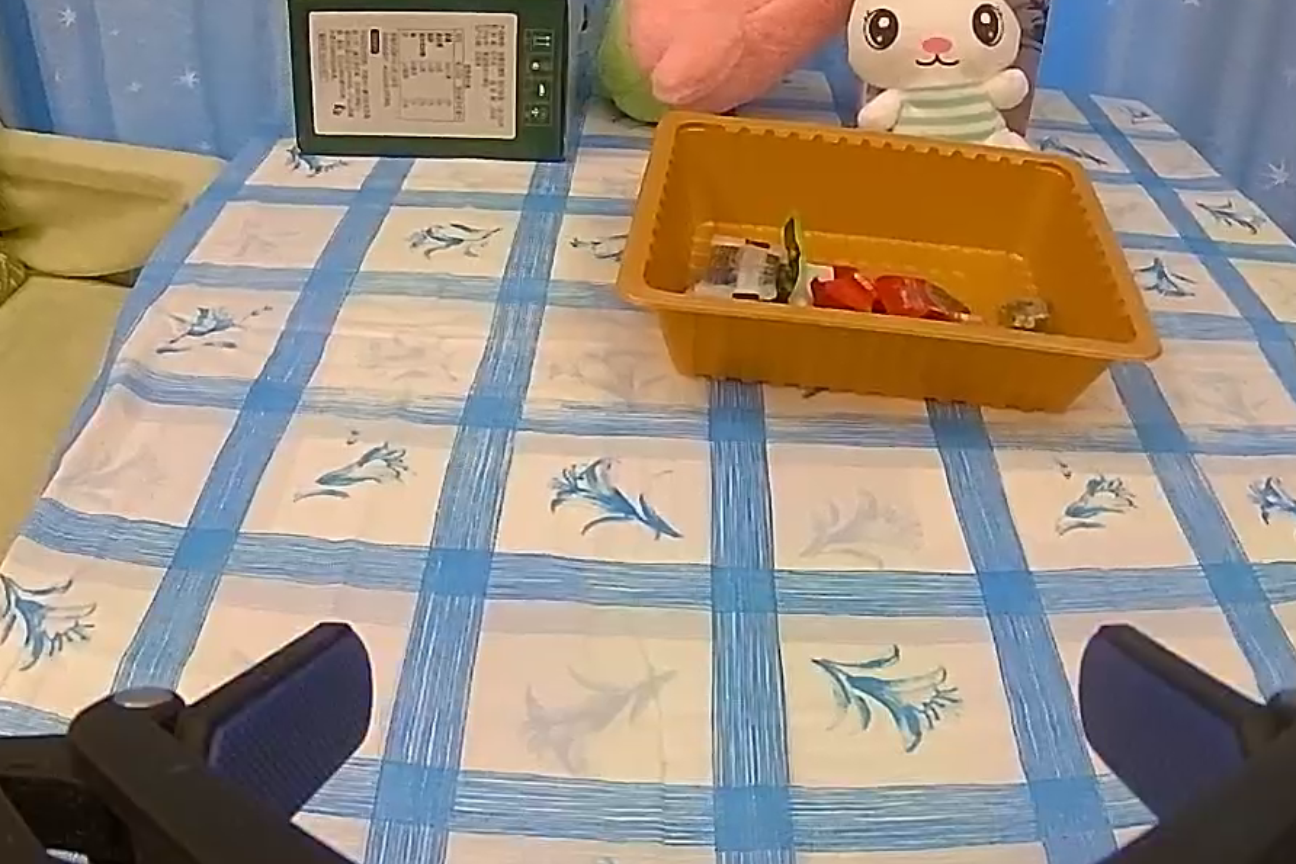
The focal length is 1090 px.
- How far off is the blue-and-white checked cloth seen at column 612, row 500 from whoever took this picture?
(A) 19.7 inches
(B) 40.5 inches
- A
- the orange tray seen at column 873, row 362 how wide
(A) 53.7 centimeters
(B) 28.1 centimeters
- B
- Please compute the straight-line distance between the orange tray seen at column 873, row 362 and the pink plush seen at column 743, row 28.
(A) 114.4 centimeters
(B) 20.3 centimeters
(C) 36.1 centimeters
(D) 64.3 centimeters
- C
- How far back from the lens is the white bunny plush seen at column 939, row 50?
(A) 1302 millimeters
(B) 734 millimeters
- B
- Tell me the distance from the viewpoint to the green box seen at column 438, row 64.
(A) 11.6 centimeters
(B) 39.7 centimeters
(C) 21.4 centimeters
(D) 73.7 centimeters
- D
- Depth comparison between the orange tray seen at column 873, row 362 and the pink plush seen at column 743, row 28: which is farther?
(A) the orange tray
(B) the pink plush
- B
